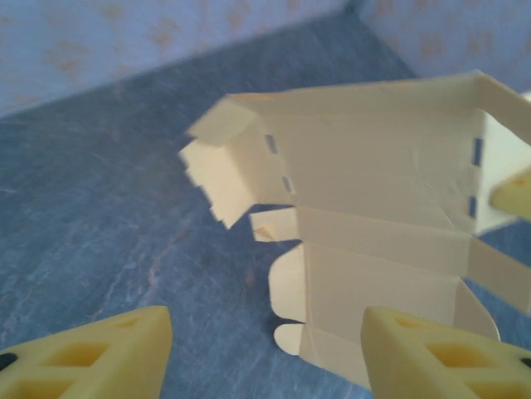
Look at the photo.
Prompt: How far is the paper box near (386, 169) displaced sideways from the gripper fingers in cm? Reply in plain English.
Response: 8.4cm to the right to line up with the paper box.

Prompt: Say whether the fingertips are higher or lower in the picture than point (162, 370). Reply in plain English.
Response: The fingertips are higher in the picture.

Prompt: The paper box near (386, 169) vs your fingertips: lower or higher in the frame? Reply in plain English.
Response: In the frame, the paper box near (386, 169) appears higher than the fingertips.

